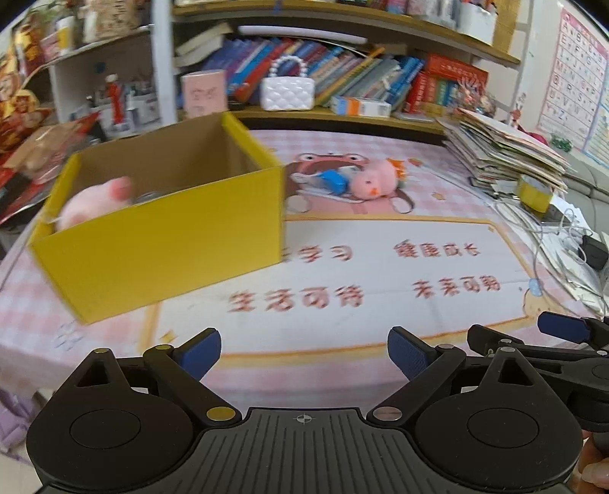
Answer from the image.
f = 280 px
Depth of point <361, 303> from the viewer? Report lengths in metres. ~0.282 m.
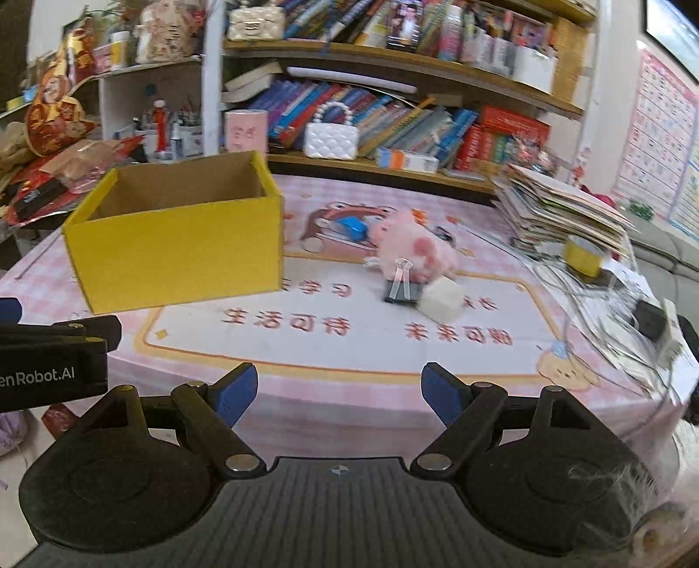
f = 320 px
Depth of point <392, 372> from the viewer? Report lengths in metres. ~0.300 m.
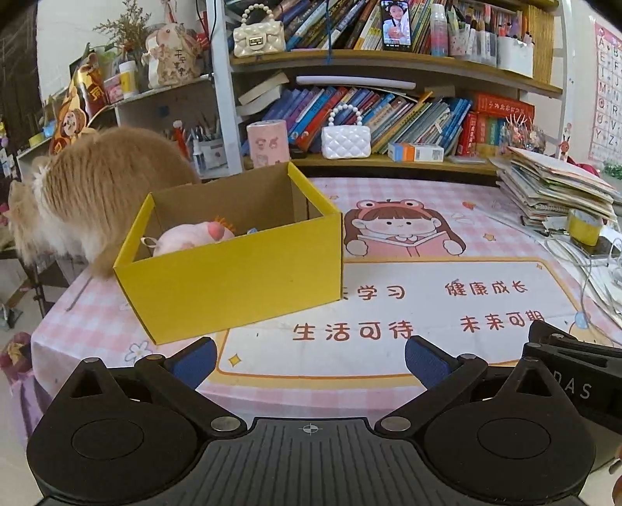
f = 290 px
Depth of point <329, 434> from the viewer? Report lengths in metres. ~0.057 m.
